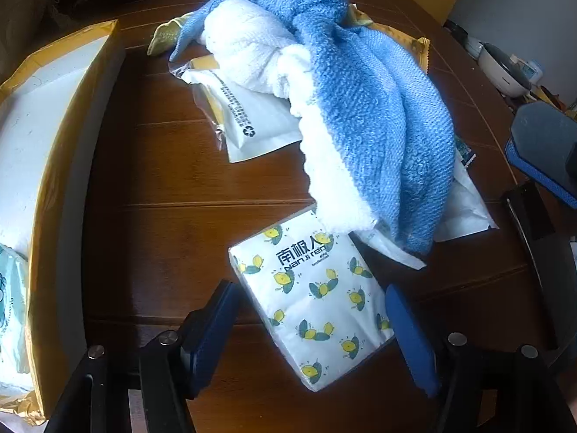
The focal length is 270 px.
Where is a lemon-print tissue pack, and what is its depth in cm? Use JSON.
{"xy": [315, 306], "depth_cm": 10.9}
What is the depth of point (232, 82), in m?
0.129
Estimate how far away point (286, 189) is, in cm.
15.5
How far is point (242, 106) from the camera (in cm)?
12.5
